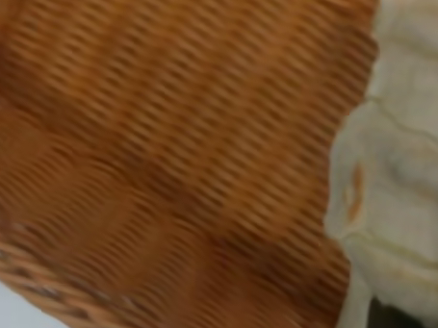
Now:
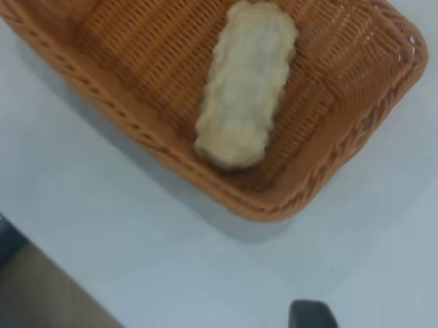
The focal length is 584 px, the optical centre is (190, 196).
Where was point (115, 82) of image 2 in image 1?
[82, 159]
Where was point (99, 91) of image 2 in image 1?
[31, 271]
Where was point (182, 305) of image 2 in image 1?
out of view
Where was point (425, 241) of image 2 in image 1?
out of view
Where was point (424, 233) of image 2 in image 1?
out of view
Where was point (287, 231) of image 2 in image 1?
out of view
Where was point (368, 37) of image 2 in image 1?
out of view
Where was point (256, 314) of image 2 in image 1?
out of view
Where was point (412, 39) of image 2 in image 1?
out of view
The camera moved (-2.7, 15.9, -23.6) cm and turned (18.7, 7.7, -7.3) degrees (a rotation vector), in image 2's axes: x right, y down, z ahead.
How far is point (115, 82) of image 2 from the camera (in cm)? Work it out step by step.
Same point in image 1: (82, 159)
Lens distortion: small
With the camera's turn undone = (82, 159) rotated by (-18.7, -7.7, 7.3) degrees = (-13, 335)
Parallax in y = 335 - 82 = 253 px
Pixels from centre = 335 - 196 = 139 px
Depth = (focal length × move down - pixels from centre × move ahead) / parallax = (584 × 15.9 - 139 × (-23.6)) / 253 = (9285.6 - (-3280.4)) / 253 = 12566 / 253 = 49.7 cm
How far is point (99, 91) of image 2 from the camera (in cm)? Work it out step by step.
Same point in image 1: (31, 271)
Lens distortion: small
With the camera's turn undone = (31, 271) rotated by (-18.7, -7.7, 7.3) degrees = (-102, 460)
Parallax in y = 460 - 91 = 369 px
Pixels from centre = 460 - 196 = 264 px
Depth = (focal length × move down - pixels from centre × move ahead) / parallax = (584 × 15.9 - 264 × (-23.6)) / 369 = (9285.6 - (-6230.4)) / 369 = 15516 / 369 = 42.0 cm
